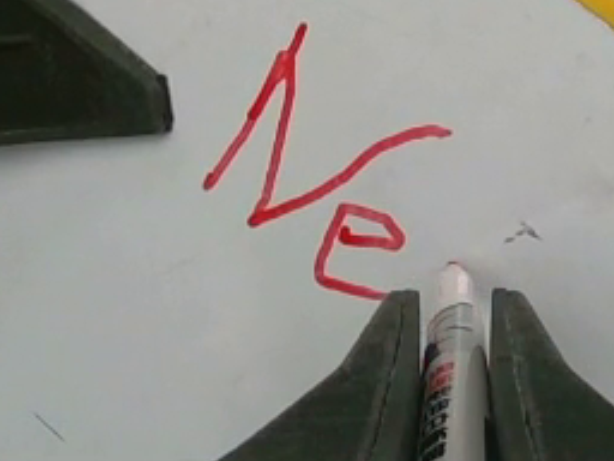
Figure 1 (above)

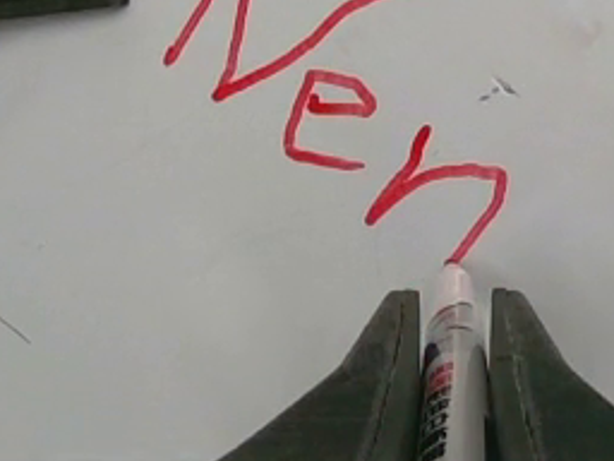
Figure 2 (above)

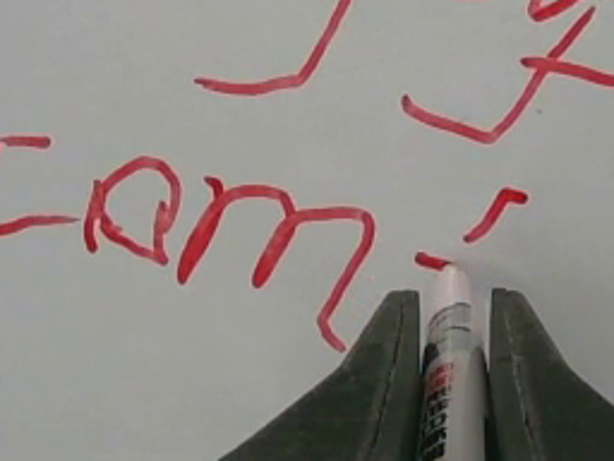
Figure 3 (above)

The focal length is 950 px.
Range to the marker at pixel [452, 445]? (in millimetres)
about 101 millimeters
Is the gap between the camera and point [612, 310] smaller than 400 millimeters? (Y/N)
Y
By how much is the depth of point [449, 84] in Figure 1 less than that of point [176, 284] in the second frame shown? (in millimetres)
30 millimeters
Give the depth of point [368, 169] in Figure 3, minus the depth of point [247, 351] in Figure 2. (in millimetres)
-30 millimeters
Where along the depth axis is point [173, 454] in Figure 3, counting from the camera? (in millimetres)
about 228 millimeters
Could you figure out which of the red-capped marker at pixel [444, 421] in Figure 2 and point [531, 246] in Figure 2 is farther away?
point [531, 246] in Figure 2
